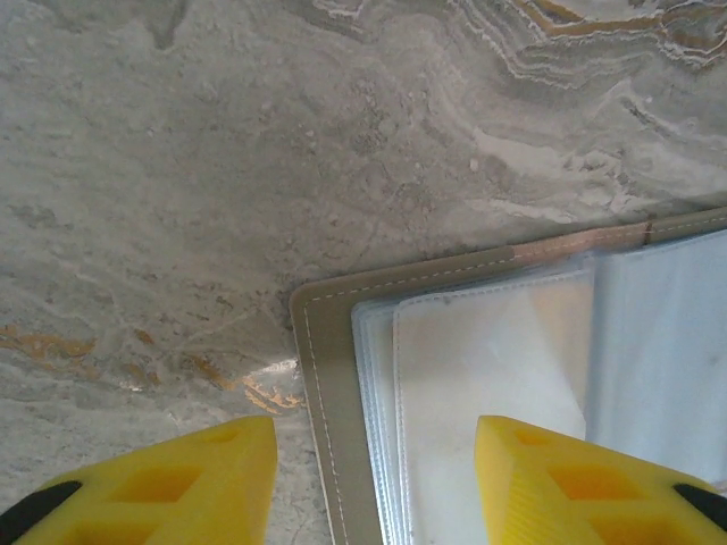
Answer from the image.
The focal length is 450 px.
Input: Check whether point (x=641, y=414) lies at a greater depth than point (x=627, y=492).
Options: No | Yes
Output: Yes
Input: Which one is deeper in the image, point (x=653, y=401) or point (x=97, y=259)?
Options: point (x=653, y=401) | point (x=97, y=259)
Output: point (x=653, y=401)
Input: What's the depth of point (x=136, y=135) in this frame?
Options: 48 millimetres | 169 millimetres | 91 millimetres
Output: 91 millimetres
Input: In this picture, how far from the camera is point (x=109, y=17)?
Options: 84 millimetres | 152 millimetres | 277 millimetres
Output: 84 millimetres
Input: Can you tell how far point (x=428, y=380) is from the camera?
Options: 61 millimetres | 119 millimetres | 16 millimetres | 31 millimetres
Output: 119 millimetres
Input: Report the point-to-point distance between point (x=641, y=414) and point (x=627, y=492).
Options: 59 millimetres | 92 millimetres | 143 millimetres | 37 millimetres
Output: 92 millimetres
Input: Estimate how far point (x=136, y=135) lies from point (x=653, y=401) in the physical scene.
Options: 352 millimetres | 162 millimetres
Output: 162 millimetres
Input: What is the Euclidean distance between point (x=428, y=380) and point (x=97, y=259)?
Options: 85 millimetres | 121 millimetres
Output: 85 millimetres
